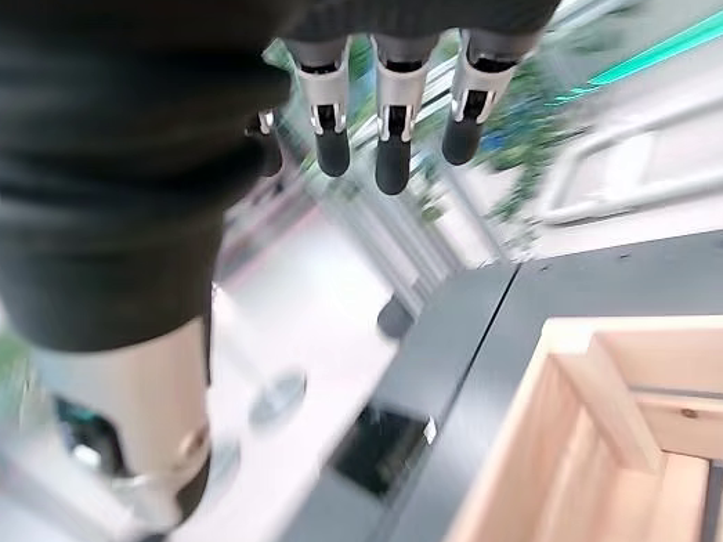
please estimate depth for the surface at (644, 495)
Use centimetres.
About 34.4 centimetres.
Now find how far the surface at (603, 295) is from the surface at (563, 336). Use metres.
0.310 metres
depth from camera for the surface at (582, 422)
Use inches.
13.6 inches, roughly.
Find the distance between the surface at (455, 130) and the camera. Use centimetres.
I'd say 16.7 centimetres.
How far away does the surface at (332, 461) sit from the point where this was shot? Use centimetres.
About 62.0 centimetres.
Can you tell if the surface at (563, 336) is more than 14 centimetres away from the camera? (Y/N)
Y
